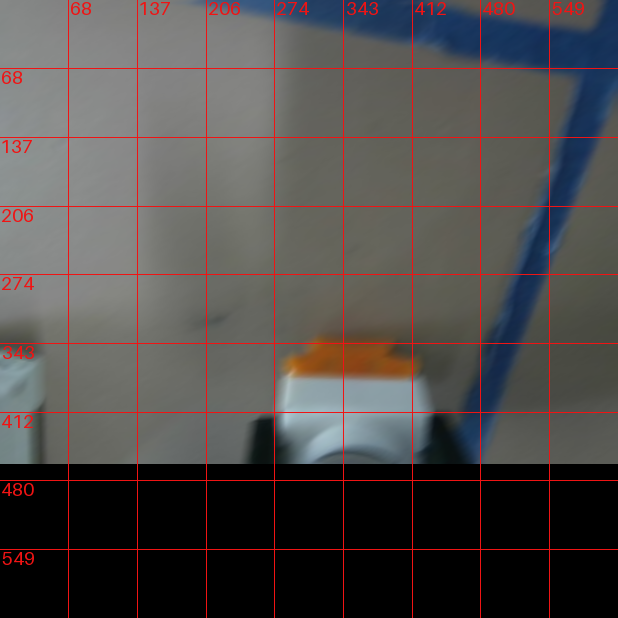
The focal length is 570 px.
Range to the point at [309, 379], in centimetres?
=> 15
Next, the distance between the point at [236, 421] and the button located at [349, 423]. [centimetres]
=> 6
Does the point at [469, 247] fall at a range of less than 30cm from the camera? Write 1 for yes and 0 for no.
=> 1
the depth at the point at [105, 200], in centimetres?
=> 16
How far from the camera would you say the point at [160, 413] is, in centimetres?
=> 18
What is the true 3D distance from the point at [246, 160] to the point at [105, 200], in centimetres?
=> 4
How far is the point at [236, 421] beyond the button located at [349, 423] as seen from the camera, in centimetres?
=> 4
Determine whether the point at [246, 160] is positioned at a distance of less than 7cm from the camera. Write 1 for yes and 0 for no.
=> 0
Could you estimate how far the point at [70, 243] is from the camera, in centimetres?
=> 16
